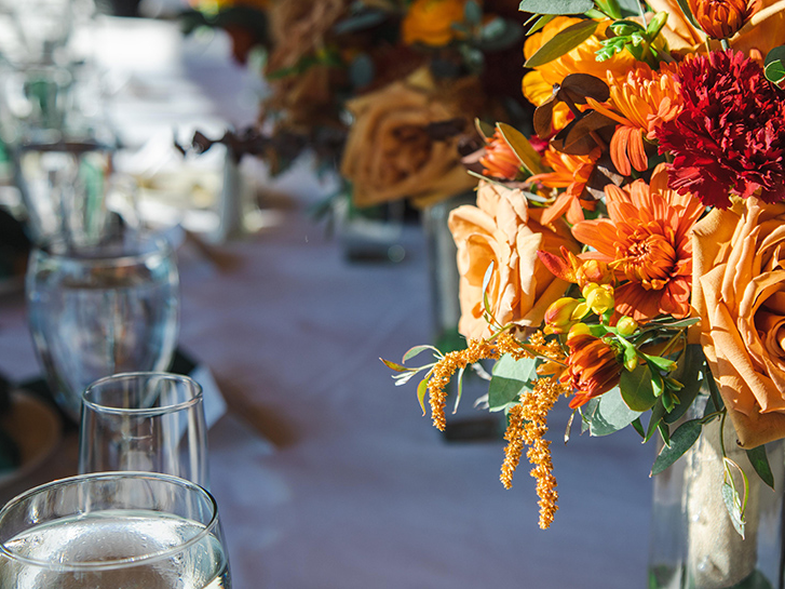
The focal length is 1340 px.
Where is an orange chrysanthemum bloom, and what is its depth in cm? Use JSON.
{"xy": [646, 246], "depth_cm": 54.0}
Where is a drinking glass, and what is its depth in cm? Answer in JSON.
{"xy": [102, 311], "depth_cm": 75.5}
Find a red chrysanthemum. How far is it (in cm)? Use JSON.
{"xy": [738, 131], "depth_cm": 51.1}
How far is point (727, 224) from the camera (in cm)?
52.8
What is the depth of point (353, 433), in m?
0.86
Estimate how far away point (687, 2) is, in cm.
54.7
